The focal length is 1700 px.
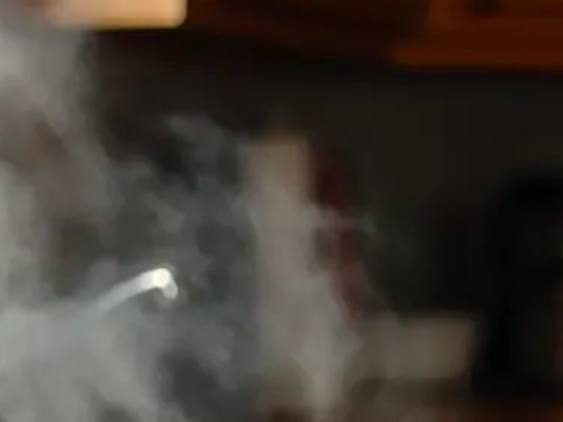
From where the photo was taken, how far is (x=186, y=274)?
8.35 feet

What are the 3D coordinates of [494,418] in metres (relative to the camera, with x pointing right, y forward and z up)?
(0.34, 2.69, -0.33)

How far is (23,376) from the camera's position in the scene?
7.00 feet

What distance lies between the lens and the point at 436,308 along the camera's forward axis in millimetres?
3431

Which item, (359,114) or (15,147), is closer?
(15,147)

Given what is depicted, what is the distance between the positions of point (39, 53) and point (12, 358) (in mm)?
419

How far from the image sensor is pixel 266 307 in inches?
105

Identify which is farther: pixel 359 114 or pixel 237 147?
pixel 359 114

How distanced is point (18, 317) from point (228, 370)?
0.46m

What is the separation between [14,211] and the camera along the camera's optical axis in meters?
2.33

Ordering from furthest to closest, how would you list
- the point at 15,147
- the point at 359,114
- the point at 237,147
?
the point at 359,114
the point at 237,147
the point at 15,147

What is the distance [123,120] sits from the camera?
2.55 m

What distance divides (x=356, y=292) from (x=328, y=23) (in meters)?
0.46

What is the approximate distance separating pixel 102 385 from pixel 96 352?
80 millimetres

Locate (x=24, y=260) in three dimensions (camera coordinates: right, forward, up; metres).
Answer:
(-0.35, 2.36, -0.07)

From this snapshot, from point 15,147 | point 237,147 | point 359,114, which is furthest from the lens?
point 359,114

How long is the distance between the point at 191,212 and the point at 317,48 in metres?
0.33

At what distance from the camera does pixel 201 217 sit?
262 cm

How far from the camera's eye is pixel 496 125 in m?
3.48

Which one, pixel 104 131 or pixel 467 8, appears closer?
pixel 104 131

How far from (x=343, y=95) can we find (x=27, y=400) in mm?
1278

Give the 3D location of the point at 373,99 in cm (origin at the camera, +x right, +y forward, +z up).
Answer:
(18, 331, 22)

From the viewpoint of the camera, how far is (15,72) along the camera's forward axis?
89.4 inches
